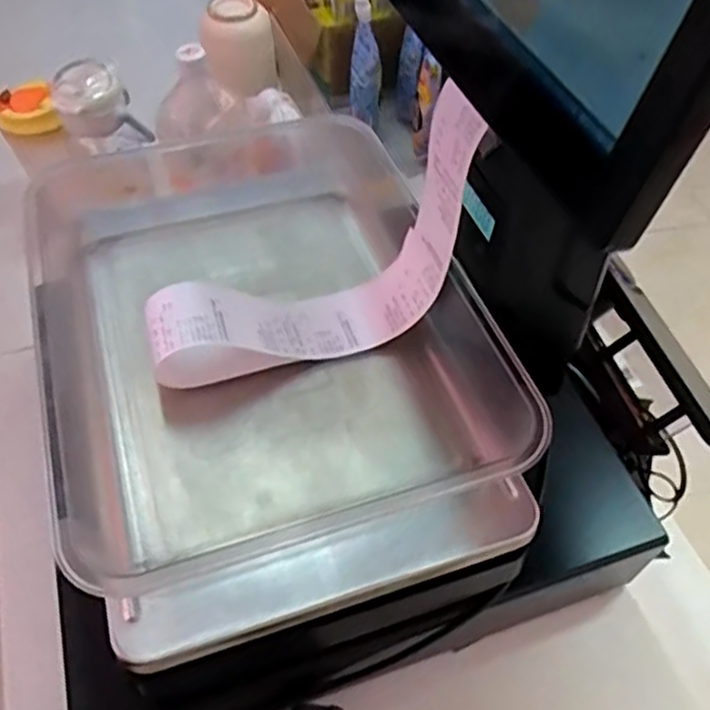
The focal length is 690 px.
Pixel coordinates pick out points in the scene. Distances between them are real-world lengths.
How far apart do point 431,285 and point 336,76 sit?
519 millimetres

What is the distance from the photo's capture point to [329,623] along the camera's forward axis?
1.309ft

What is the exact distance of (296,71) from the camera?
2.822 feet

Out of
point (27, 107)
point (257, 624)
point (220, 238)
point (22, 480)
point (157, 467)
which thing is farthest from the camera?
point (27, 107)

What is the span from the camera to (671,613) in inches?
27.84

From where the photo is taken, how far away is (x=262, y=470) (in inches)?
16.82

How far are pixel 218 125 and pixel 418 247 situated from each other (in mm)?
301

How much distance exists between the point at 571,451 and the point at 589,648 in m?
0.15

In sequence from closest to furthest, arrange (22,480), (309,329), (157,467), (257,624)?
(257,624) → (157,467) → (309,329) → (22,480)

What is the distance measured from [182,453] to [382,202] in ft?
0.96

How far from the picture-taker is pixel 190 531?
40.1 centimetres

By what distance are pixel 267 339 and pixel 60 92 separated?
338 mm

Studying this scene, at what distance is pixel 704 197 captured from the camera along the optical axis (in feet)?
5.96

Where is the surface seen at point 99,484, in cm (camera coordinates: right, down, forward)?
(-16.1, 8.2, 43.2)

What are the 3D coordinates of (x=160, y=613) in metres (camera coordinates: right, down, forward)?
(-0.107, 0.143, 0.379)

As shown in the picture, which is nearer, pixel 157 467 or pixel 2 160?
pixel 157 467

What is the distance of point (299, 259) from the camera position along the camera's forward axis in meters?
0.54

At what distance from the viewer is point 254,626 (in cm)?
37.4

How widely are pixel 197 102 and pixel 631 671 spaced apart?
0.62 metres

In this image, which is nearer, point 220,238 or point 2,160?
point 220,238

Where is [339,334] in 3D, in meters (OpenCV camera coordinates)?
(-0.011, -0.015, 0.496)

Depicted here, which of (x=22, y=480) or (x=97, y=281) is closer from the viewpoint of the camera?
(x=97, y=281)

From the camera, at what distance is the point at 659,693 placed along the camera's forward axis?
517 mm
